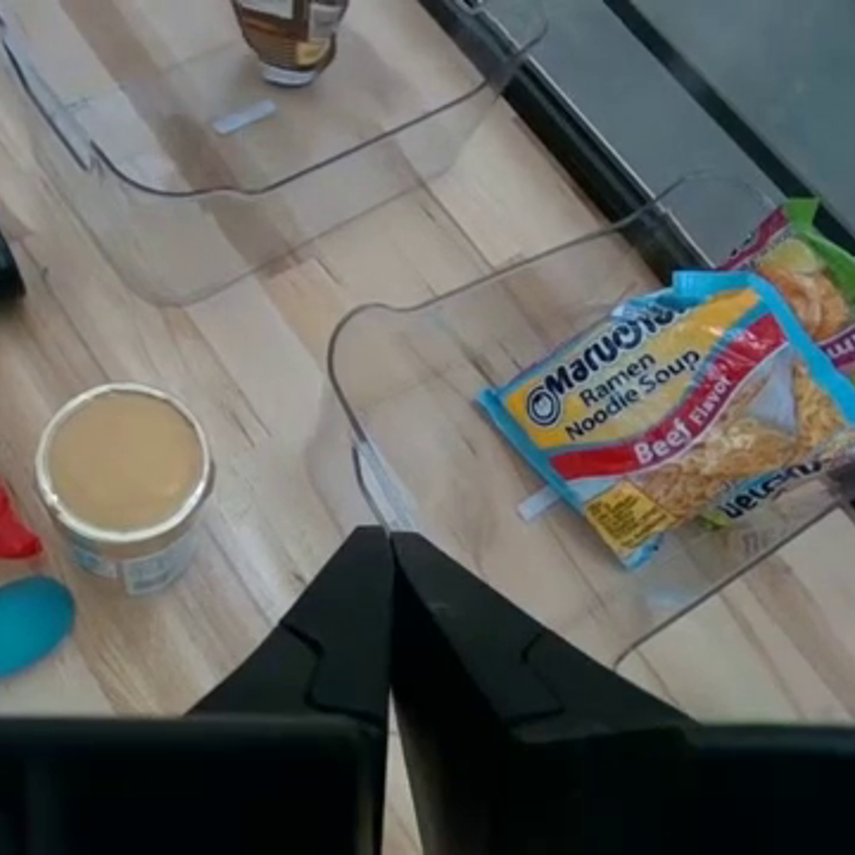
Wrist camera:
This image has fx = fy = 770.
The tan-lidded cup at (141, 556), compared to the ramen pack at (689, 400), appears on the left side in the image.
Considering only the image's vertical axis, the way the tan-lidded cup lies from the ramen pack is down.
